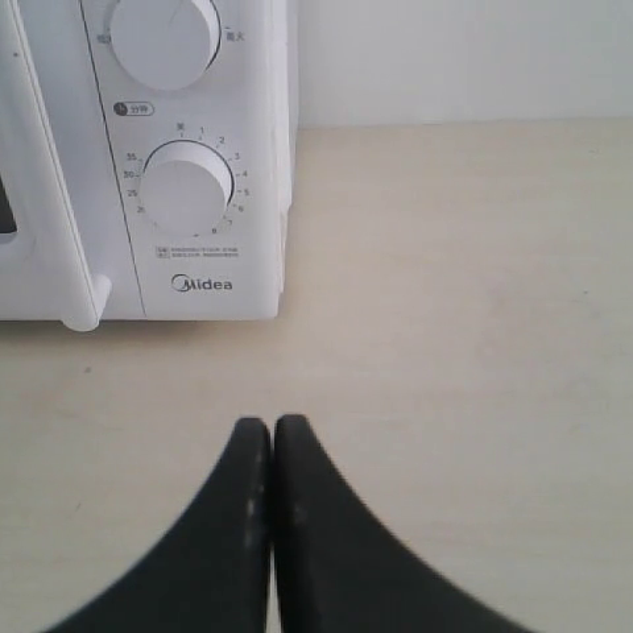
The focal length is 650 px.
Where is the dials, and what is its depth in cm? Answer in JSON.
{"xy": [183, 185], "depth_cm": 31.8}
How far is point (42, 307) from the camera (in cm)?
39.1
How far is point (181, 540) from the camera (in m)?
0.077
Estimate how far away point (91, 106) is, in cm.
31.2
